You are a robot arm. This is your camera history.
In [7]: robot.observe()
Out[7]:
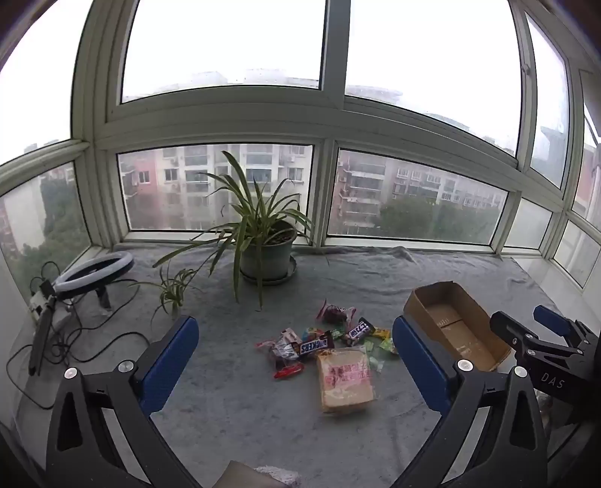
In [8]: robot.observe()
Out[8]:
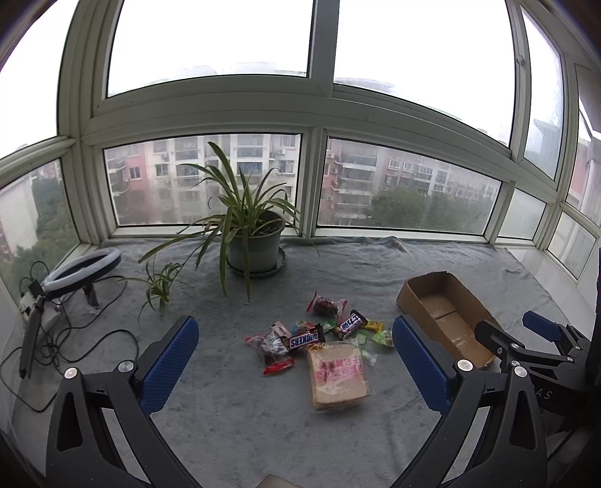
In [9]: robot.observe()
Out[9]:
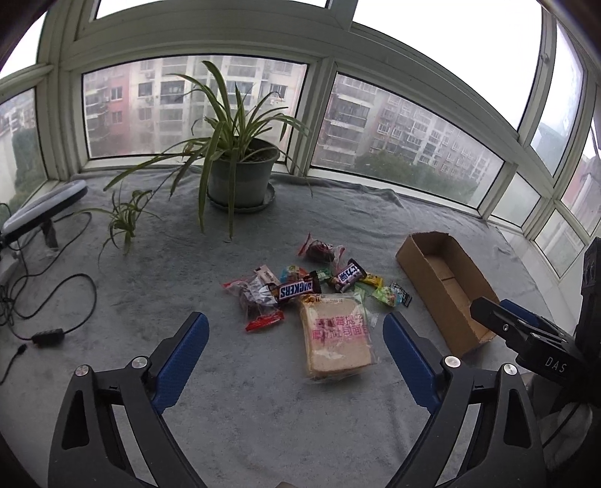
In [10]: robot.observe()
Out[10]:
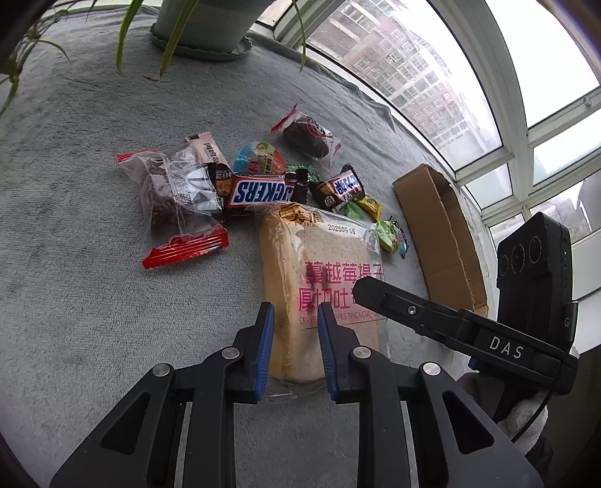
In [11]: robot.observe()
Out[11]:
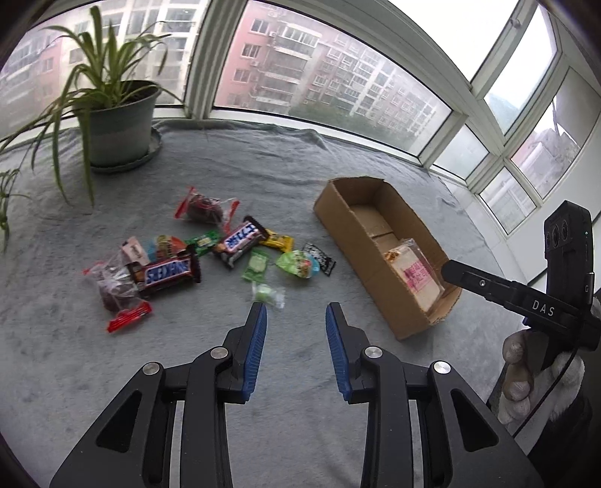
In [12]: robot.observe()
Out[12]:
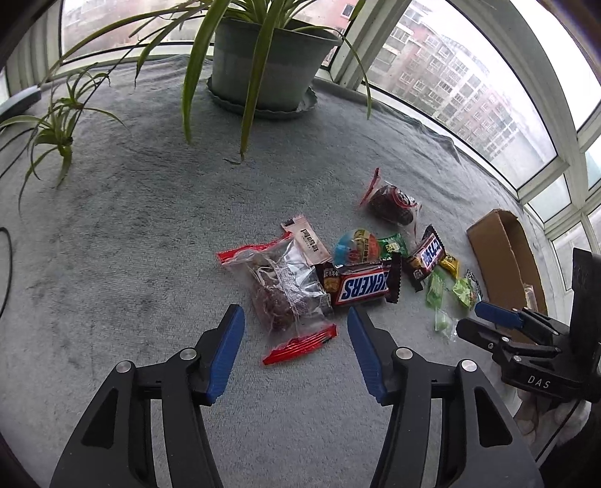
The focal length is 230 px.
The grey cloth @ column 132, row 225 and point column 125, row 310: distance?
about 6.4 cm
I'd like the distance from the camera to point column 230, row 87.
about 20.1 cm
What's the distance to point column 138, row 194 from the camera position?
about 15.3 cm
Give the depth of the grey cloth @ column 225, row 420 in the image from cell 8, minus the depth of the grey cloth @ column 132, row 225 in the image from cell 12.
11.2 cm
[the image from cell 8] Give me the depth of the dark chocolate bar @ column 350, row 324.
about 41.1 cm
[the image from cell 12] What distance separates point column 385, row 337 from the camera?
about 8.6 cm
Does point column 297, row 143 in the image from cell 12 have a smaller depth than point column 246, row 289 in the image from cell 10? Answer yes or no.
no
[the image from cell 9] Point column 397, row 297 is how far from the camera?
about 35.3 cm
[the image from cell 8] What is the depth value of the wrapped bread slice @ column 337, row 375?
about 30.6 cm
